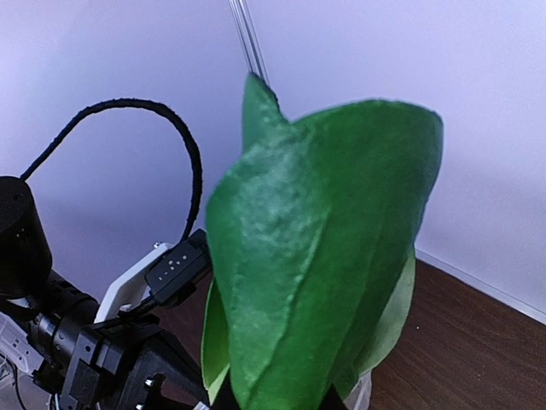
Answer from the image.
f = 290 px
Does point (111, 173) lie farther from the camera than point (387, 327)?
Yes.
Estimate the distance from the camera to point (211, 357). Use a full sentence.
In this image, the depth of point (211, 357) is roughly 0.105 m.
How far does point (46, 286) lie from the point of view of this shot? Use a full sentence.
From the look of it, point (46, 286) is 0.157 m from the camera.
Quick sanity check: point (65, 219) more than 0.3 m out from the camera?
Yes.
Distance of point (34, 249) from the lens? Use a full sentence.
From where the picture was taken, point (34, 249) is about 0.132 m away.
